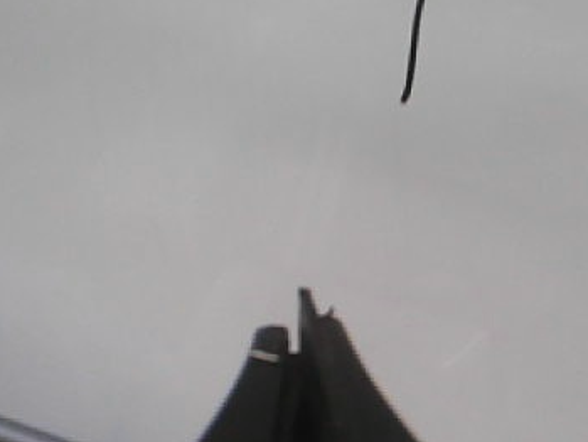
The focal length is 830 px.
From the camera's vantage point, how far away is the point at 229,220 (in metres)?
0.412

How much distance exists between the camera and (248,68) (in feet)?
1.245

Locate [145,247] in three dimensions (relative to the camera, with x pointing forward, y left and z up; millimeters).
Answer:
(437, 78, -14)

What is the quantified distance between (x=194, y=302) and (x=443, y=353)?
0.430ft

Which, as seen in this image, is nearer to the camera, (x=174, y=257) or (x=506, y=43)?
(x=506, y=43)

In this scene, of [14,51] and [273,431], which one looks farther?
[14,51]

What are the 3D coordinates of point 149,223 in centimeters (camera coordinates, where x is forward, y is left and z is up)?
(43.1, 7.5, -0.1)

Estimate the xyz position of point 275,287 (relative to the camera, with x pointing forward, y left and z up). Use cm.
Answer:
(41.8, 0.9, -3.3)

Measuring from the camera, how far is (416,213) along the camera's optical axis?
376 millimetres

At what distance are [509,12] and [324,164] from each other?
0.106 m

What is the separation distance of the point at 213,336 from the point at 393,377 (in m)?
0.097

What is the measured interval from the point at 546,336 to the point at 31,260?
0.910 feet

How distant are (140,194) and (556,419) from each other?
22.7 cm

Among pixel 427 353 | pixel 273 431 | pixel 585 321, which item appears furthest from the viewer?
pixel 427 353

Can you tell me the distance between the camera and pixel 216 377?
0.455 meters

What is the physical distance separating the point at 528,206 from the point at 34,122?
0.829 ft

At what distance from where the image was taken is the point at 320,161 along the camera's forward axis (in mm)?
383

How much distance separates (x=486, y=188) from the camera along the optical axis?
1.184 ft

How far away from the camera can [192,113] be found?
0.398 meters

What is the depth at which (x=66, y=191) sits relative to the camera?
0.442 meters

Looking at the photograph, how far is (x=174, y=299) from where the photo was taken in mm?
443

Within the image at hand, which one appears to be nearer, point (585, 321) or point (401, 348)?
point (585, 321)

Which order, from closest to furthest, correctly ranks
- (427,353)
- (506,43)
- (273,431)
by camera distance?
1. (273,431)
2. (506,43)
3. (427,353)
